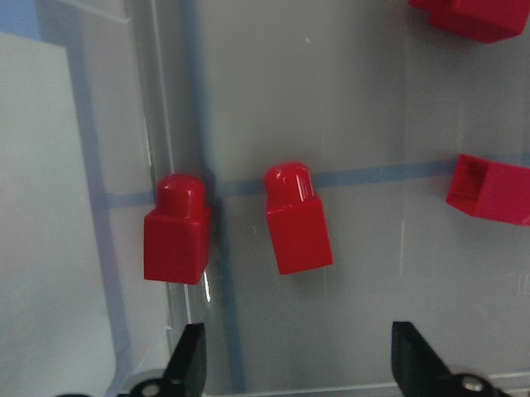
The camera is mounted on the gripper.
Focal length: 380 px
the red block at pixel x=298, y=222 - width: 30 mm
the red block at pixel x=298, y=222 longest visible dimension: 60 mm
